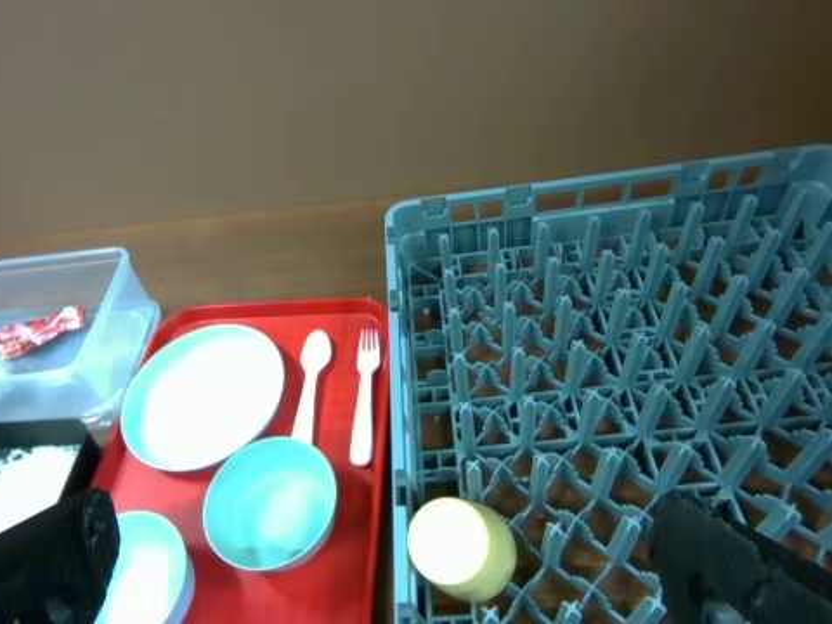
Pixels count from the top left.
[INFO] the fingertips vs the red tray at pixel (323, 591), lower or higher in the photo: higher
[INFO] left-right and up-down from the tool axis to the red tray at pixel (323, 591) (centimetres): 5.3 left and 34.1 down
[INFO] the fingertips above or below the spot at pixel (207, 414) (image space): below
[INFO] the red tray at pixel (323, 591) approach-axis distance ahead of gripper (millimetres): 259
